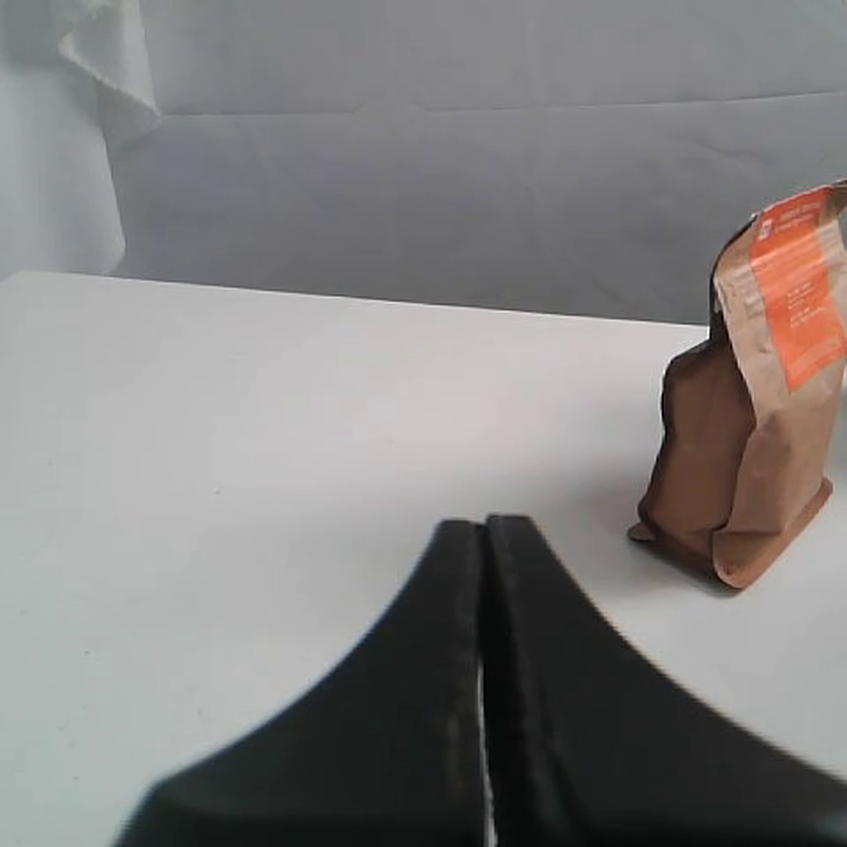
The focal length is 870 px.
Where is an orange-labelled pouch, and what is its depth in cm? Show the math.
Location: (754, 397)
Edges: (715, 577), (802, 193)
Apparent size = √((802 − 715)² + (577 − 193)²) = 394 px
Actual size ≈ 17.6 cm
Depth = focal length × actual size / apparent size = 870 × 17.6 / 394 = 38.9 cm
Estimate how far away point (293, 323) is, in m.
0.639
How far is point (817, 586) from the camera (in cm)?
41.1
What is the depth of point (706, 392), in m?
0.375
